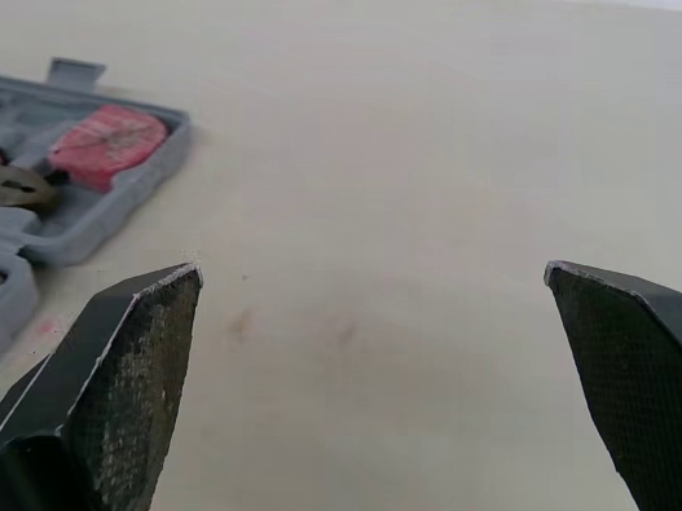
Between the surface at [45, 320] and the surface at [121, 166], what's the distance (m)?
Roughly 0.089 m.
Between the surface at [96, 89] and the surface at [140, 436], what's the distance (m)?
Roughly 0.338 m.
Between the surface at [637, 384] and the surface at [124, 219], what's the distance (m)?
Roughly 0.233 m.
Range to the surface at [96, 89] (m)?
Roughly 0.342 m.
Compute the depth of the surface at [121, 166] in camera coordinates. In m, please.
Roughly 0.255 m.
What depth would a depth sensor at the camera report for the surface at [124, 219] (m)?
Roughly 0.248 m.
